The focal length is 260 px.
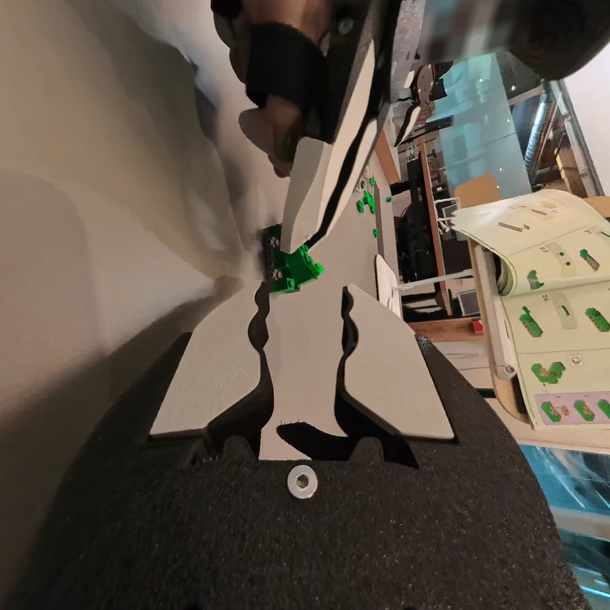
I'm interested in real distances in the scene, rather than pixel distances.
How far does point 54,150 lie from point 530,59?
0.21 metres

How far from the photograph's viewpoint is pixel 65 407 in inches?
3.27

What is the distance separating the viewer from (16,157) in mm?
81

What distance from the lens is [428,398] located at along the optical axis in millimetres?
70

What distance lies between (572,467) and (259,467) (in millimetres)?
4792

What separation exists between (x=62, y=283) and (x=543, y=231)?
528mm

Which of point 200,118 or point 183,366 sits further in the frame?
point 200,118

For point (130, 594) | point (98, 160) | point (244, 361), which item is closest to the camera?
point (130, 594)

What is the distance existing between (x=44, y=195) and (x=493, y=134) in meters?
5.40

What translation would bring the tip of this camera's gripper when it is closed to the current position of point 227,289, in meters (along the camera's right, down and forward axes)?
(-0.045, 0.000, 0.007)

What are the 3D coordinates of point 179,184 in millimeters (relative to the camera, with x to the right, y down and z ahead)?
(-64, -61, 131)

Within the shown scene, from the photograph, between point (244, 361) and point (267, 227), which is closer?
point (244, 361)

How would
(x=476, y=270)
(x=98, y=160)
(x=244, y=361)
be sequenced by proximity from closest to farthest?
(x=244, y=361) → (x=98, y=160) → (x=476, y=270)

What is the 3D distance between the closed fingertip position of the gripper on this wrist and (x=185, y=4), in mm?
181

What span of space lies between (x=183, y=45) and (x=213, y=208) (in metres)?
0.09

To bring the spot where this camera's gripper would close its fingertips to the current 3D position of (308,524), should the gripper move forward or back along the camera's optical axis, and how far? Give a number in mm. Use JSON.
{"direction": "back", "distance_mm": 99}

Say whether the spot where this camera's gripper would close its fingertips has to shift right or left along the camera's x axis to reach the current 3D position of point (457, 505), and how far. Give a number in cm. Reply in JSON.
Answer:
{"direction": "right", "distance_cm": 2.8}

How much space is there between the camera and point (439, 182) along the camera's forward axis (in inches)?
167.89

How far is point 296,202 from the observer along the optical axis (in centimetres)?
12.2

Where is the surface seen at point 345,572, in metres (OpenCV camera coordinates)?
(0.006, 0.041, 0.039)

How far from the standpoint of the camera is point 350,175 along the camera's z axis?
5.96 inches

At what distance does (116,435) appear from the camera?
2.38 inches

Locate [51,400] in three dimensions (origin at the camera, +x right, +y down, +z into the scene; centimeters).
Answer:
(-8.0, 3.0, 8.0)

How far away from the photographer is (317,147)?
4.30 inches

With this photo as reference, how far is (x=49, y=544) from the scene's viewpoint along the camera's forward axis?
0.147 feet

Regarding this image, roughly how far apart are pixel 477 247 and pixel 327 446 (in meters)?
0.39

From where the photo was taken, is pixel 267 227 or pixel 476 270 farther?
pixel 476 270
